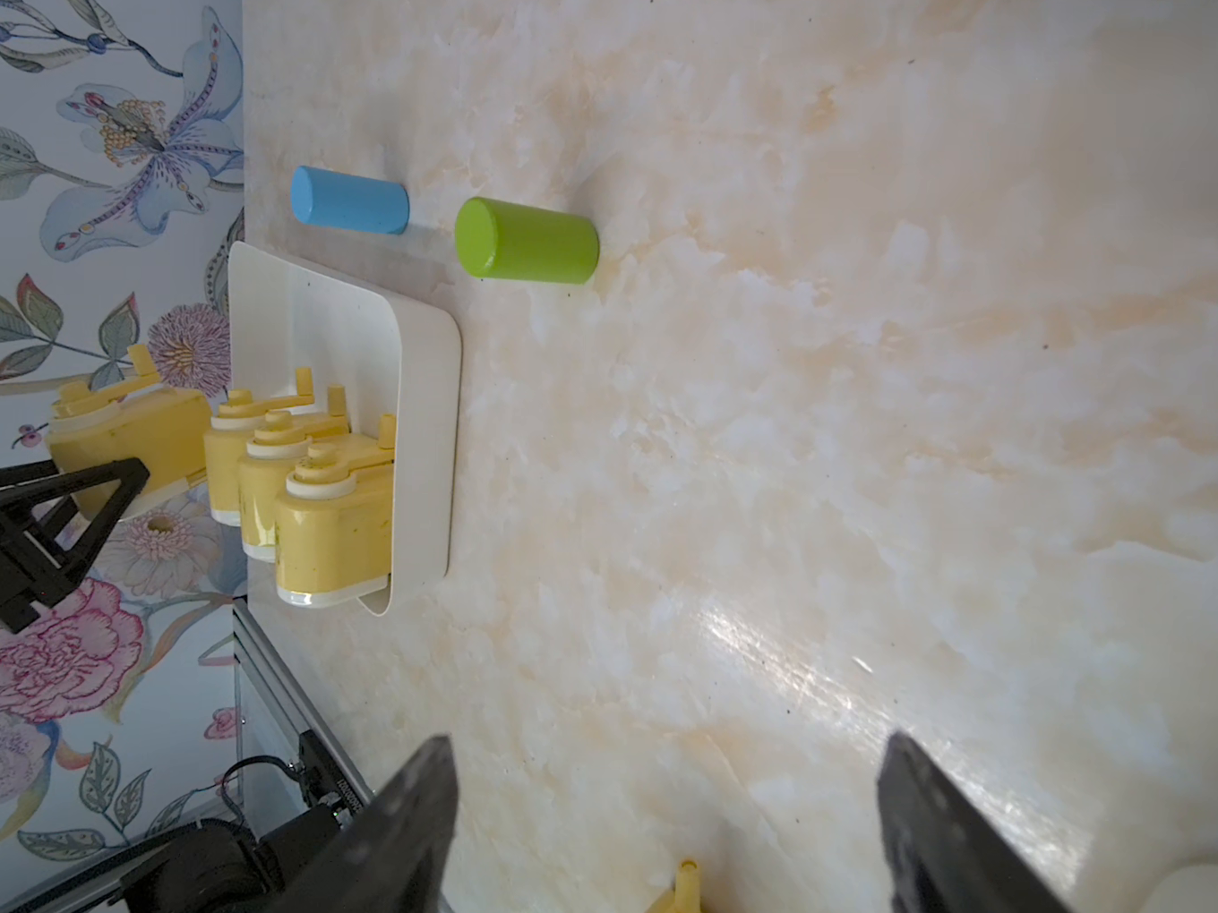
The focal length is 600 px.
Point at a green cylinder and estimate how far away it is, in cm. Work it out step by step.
Location: (516, 241)
Opposite edges: (455, 232), (598, 258)
Size in the image = √((598 − 455)² + (258 − 232)²) = 145 px
Real size ≈ 6.2 cm
Distance from the camera = focal length × real size ÷ size in the image = 600 × 6.2 ÷ 145 = 25.7 cm
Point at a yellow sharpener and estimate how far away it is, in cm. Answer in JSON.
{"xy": [145, 420], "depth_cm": 38.7}
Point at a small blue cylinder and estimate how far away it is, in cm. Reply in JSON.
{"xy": [337, 200], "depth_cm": 34.2}
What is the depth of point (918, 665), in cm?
20.5
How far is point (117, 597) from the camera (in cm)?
62.3
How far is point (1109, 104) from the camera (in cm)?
15.8
